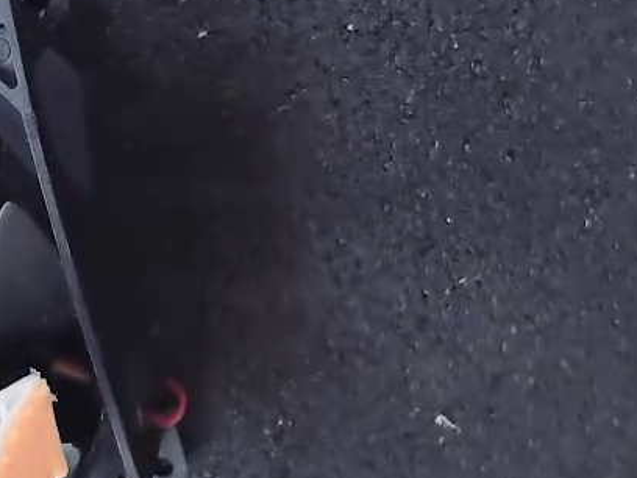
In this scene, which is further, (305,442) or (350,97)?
(305,442)

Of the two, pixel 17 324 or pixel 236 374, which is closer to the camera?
pixel 17 324

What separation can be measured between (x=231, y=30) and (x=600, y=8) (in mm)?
58

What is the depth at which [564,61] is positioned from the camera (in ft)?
0.424

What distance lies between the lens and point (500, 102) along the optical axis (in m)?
0.131

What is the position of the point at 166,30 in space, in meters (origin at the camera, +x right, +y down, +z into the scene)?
(-0.023, -0.032, 0.125)

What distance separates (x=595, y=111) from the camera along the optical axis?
132 millimetres

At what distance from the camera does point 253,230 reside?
13.6 cm

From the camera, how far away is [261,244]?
137 millimetres

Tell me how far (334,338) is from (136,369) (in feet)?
0.115

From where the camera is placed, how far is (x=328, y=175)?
0.439 feet

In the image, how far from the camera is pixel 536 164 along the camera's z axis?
13.5 centimetres

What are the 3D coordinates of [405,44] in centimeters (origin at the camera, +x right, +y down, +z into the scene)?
(1.3, -3.0, 12.7)

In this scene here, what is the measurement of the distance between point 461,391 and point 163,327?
53 millimetres

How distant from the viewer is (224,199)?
13.4 cm

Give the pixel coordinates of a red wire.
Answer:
(163,400)

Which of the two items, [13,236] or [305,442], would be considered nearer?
[13,236]

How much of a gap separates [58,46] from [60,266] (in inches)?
1.38
